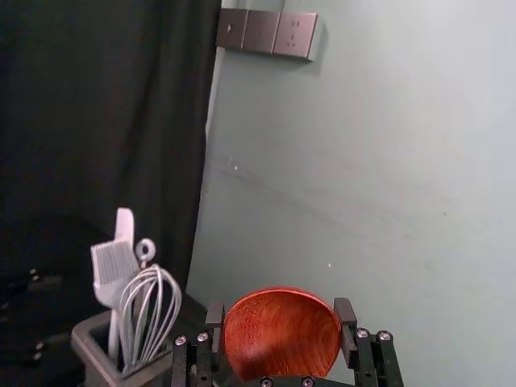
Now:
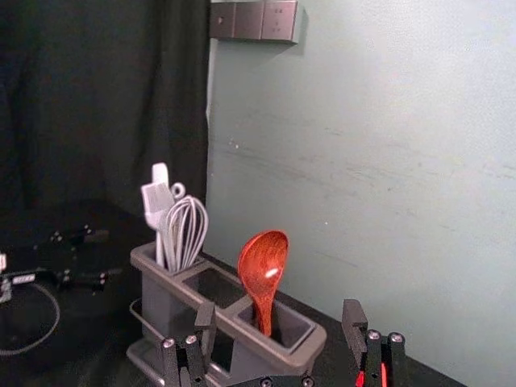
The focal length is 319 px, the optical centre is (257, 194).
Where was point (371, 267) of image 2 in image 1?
[377, 321]
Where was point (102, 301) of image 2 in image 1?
[47, 364]
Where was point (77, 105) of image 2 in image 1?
[58, 109]
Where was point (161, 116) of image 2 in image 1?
[155, 128]
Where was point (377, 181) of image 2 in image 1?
[393, 226]
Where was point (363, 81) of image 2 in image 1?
[386, 110]
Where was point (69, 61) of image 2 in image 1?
[52, 60]
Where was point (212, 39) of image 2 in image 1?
[218, 48]
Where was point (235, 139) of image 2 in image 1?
[234, 160]
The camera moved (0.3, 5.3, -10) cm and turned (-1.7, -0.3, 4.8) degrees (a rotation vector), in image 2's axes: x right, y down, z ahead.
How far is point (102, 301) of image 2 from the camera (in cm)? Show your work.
Same point in image 1: (47, 364)
Lens distortion: small
Corrected for the turn = (47, 364) rotated by (1.7, 0.3, -4.8) degrees = (67, 368)
Parallax in y = 368 − 301 = 67 px
Pixels from centre = 368 − 194 = 174 px
Depth = (focal length × move down − pixels from centre × move ahead) / parallax = (319 × 5.3 − 174 × (-10)) / 67 = (1690.7 − (-1740)) / 67 = 3430.7 / 67 = 51.2 cm
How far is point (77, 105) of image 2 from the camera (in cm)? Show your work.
Same point in image 1: (58, 109)
Lens distortion: small
Corrected for the turn = (58, 109) rotated by (1.7, 0.3, -4.8) degrees = (52, 116)
Parallax in x = 52 − 77 = -25 px
Pixels from centre = 52 − 257 = -205 px
Depth = (focal length × move right − pixels from centre × move ahead) / parallax = (319 × 0.3 − (-205) × (-10)) / (-25) = (95.7 − 2050) / (-25) = -1954.3 / (-25) = 78.2 cm
